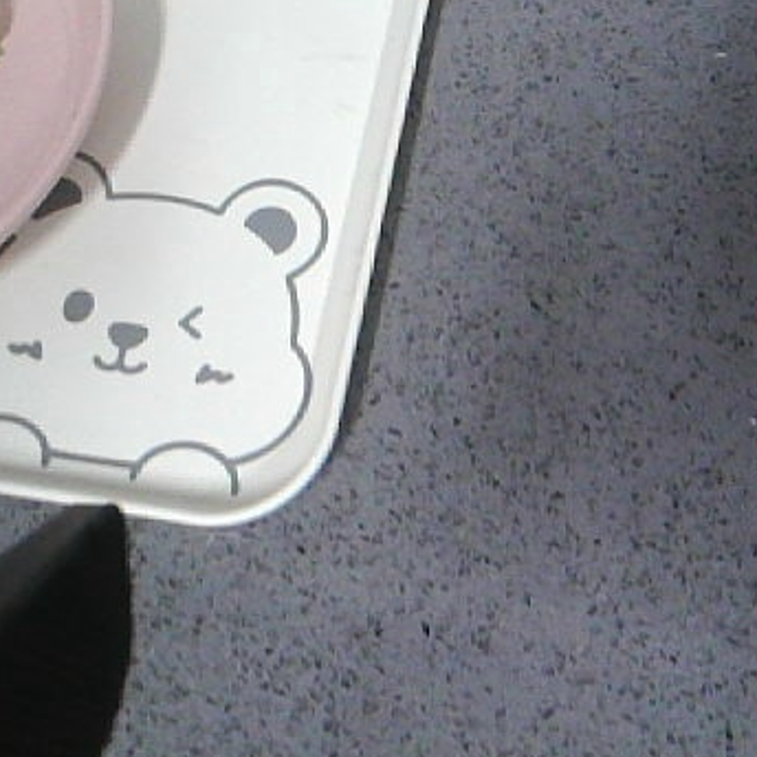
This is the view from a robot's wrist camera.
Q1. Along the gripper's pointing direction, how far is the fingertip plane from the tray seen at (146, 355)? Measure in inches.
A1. Approximately 7.9 in.

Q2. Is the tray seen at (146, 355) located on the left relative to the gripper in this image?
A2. Yes.

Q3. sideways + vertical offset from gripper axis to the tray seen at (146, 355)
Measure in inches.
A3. 3.7 in left, 2.2 in down.

